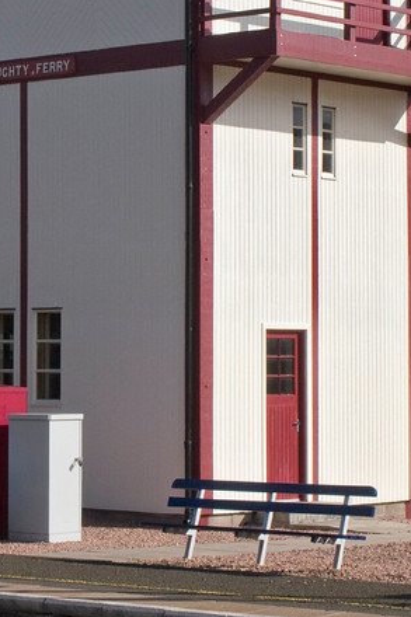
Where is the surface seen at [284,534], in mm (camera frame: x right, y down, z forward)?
(716, 2068, 16076)

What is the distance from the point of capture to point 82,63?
22.1 meters

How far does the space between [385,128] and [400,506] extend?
5103mm

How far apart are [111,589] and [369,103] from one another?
11.2 meters

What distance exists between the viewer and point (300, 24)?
2179cm

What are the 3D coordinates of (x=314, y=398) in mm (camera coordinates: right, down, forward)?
(1398, 1154, 22396)

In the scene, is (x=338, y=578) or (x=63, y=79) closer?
(x=338, y=578)

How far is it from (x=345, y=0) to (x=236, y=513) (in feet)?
21.3

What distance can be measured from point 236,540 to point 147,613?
812 cm

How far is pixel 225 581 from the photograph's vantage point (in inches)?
581

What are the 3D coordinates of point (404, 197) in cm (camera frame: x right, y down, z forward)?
(274, -153, 2391)

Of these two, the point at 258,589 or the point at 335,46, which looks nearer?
the point at 258,589

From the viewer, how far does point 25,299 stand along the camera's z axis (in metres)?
22.7

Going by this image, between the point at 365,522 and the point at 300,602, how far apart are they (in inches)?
385

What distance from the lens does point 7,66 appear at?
75.4 feet

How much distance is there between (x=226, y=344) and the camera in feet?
69.9

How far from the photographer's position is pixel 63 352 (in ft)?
73.1

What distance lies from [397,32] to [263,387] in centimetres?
488

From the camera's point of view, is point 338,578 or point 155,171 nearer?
point 338,578

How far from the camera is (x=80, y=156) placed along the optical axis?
2216 centimetres

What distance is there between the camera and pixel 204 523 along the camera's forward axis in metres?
21.2
